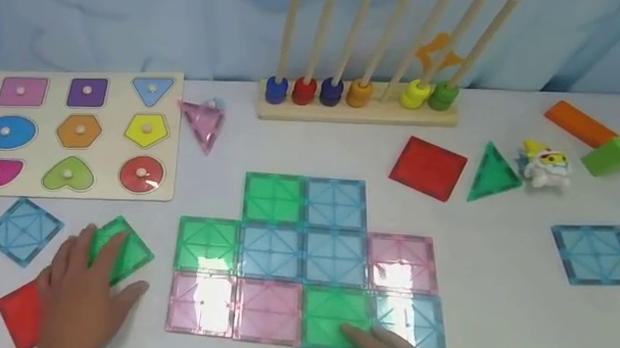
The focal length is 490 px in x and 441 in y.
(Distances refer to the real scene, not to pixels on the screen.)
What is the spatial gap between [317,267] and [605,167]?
0.371 meters

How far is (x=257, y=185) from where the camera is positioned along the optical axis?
0.632 m

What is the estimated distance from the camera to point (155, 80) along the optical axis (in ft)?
2.228

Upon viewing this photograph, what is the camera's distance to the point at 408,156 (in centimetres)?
67.5

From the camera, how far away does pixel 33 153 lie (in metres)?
0.602

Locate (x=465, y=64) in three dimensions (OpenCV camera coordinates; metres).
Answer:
(0.182, -0.149, 0.641)

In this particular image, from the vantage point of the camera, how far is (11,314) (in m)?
0.513

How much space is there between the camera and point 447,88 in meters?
0.679

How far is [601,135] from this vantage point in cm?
70.9

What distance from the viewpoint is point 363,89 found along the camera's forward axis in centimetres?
66.9

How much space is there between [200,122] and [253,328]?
0.985 ft

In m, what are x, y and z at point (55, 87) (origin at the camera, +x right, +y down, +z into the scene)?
(-0.369, -0.141, 0.653)

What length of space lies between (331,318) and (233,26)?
15.80 inches

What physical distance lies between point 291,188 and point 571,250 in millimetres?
321

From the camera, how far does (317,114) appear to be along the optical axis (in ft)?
2.259

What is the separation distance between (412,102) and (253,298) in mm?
353

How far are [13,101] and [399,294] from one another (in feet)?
1.924

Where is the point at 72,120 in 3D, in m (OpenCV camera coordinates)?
(-0.329, -0.082, 0.631)
